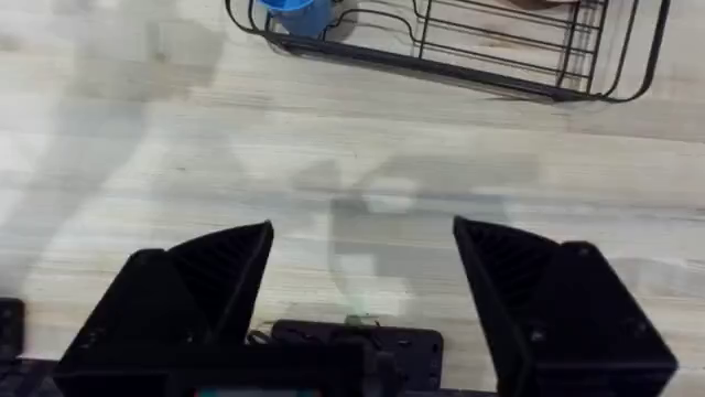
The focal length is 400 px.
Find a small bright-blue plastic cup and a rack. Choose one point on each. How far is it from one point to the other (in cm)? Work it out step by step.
Small bright-blue plastic cup: at (302, 15), depth ≈ 39.0 cm
Rack: at (537, 54), depth ≈ 46.0 cm
Offset across the image ≈ 25.9 cm
Depth offset = 46.0 − 39.0 = 7.0 cm
Distance = √(offset across the image² + depth offset²) = √(25.9² + 7.0²) = 26.8 cm
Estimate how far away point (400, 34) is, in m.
0.46
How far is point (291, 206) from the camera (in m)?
0.47
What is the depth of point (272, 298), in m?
0.48
